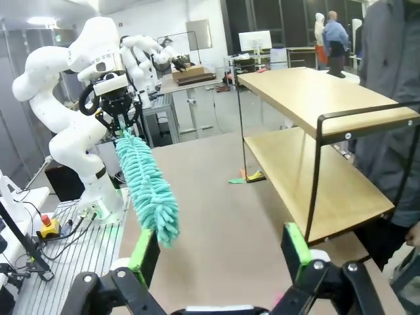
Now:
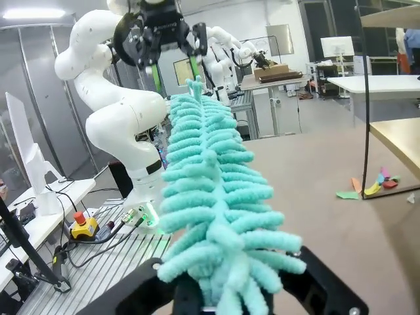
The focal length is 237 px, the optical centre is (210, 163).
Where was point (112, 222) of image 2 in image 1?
[71, 220]
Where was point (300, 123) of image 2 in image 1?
[217, 116]
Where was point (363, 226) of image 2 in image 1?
[245, 199]
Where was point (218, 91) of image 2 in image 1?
[139, 95]
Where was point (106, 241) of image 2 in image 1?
[70, 235]
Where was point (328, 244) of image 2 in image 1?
[222, 212]
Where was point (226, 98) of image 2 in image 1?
[147, 101]
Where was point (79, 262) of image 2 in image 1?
[52, 255]
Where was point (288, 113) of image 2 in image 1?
[205, 109]
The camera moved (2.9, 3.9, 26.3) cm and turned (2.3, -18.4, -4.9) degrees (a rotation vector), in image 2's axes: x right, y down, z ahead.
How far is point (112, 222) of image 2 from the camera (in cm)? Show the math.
In image 1: (71, 220)
Lens distortion: too large to triangulate
Depth by eye ≈ 77.8 cm
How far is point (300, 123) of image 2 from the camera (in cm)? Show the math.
In image 1: (217, 116)
Lens distortion: too large to triangulate
Depth by eye ≈ 338.7 cm
